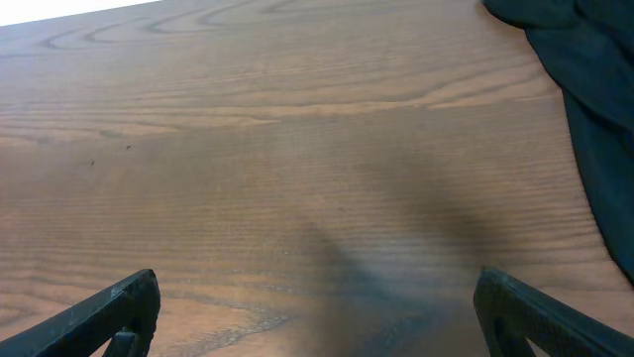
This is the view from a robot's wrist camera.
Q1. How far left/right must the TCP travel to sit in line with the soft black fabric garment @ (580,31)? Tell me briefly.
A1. 24.7 cm to the right or so.

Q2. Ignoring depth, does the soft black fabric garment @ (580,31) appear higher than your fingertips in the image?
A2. Yes.

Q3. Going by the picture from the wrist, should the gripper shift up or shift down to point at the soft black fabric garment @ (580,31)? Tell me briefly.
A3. Up, as the camera sees it.

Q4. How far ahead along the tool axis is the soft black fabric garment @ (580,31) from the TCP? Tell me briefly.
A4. 25.8 cm or so.

